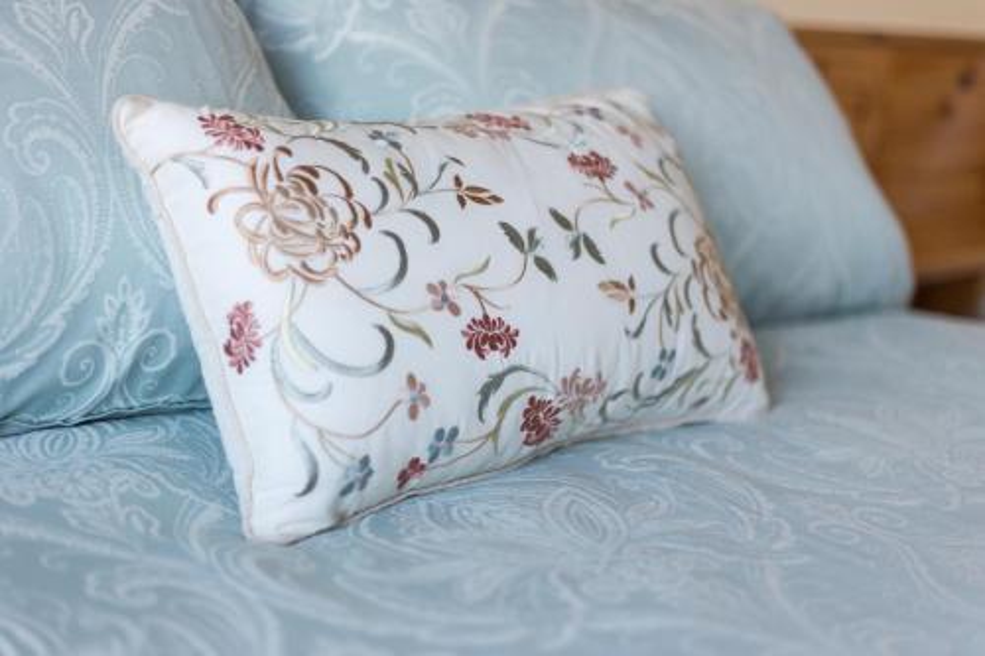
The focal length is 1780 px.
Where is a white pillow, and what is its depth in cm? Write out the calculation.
Location: (434, 294)
Endpoints: (180, 282), (741, 312)
Span in the image = √((741 - 180)² + (312 - 282)²) = 562 px
Real span ≈ 40.0 cm
Depth = focal length × real span / span in the image = 1780 × 40.0 / 562 = 126.7 cm
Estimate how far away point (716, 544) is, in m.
1.247
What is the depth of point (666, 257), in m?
1.412
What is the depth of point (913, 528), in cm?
130.4
